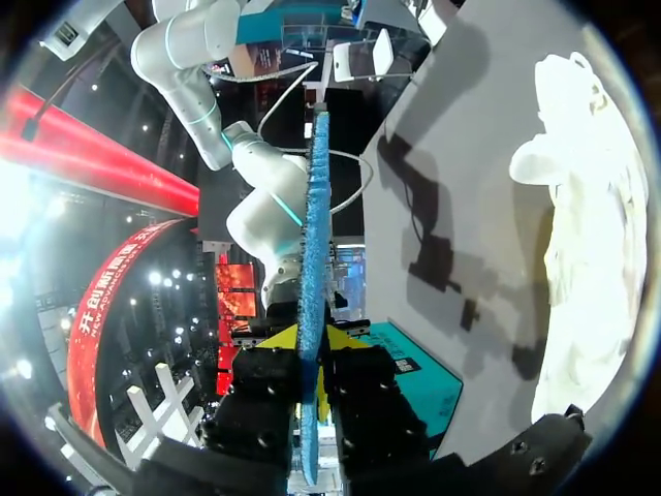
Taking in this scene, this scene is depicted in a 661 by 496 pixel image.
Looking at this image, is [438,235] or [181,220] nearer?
[438,235]

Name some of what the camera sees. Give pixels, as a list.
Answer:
- shoe [588,259]
- insole [311,227]

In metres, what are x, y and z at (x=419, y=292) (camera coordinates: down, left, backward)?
(0.101, -0.213, -0.445)

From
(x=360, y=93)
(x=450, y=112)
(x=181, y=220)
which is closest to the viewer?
(x=450, y=112)

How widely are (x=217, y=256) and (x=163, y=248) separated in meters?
1.769

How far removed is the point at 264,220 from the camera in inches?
12.92

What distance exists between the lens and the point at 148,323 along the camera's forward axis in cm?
361.9

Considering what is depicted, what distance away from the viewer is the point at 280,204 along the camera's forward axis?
0.333 m

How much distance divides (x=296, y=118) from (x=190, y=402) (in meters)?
7.343

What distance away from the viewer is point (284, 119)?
234.2cm

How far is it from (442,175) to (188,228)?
6158 millimetres

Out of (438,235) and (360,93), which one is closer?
(438,235)

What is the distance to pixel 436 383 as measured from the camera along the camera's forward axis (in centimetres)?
27.5

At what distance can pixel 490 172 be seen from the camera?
0.221 m

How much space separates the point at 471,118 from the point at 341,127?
2.352 metres

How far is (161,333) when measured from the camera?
3994 millimetres

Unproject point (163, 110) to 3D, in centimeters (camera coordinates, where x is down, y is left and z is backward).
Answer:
(-351.3, 408.6, -360.8)

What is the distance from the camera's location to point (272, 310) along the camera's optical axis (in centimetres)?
20.7
